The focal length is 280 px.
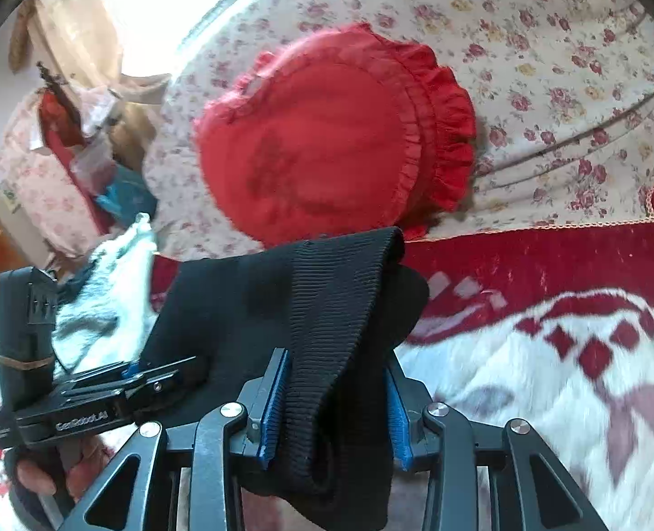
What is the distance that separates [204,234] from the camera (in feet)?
2.178

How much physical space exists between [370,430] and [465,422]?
0.127 feet

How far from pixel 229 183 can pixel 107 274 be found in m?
0.399

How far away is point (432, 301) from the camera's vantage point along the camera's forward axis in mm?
218

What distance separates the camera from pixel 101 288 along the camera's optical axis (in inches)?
18.47

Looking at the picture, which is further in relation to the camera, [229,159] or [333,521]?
[229,159]

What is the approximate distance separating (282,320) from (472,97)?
1.150ft

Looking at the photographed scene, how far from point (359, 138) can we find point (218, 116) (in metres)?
0.216

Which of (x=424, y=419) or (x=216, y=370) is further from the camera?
(x=216, y=370)

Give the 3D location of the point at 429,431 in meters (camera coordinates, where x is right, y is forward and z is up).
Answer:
(0.030, 0.068, -0.048)

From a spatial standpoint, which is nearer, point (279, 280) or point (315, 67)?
point (279, 280)

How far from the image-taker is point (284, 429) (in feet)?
0.278

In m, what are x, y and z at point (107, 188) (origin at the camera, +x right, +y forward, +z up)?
(-0.820, 0.785, 0.307)

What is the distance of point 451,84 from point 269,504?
421 mm

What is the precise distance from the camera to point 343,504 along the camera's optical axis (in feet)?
0.261

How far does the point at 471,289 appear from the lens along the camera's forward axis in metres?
0.201

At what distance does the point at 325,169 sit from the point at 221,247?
40.8cm

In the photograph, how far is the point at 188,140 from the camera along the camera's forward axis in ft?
2.064

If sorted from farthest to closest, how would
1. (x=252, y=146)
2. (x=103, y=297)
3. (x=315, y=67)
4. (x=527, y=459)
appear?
(x=103, y=297) > (x=252, y=146) > (x=315, y=67) > (x=527, y=459)

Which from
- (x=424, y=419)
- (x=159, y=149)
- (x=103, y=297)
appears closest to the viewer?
(x=424, y=419)

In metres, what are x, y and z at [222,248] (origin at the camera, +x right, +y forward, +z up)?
(-0.246, 0.629, 0.043)

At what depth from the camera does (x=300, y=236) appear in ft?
1.287

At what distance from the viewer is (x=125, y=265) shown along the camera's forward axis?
556mm
